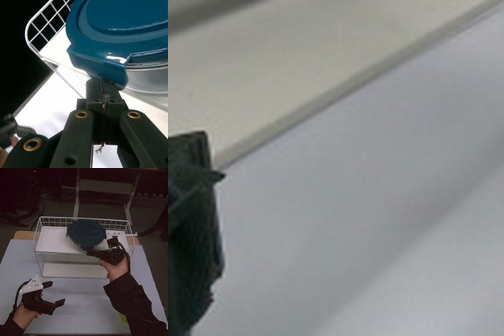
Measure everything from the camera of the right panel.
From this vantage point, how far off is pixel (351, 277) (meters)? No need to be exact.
0.26 m.

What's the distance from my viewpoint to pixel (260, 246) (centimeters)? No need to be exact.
26 cm.

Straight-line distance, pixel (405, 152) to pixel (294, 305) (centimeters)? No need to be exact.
10 cm.

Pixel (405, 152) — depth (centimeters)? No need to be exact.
31 cm.

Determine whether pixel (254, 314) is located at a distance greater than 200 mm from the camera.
Yes.

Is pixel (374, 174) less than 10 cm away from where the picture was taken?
No.

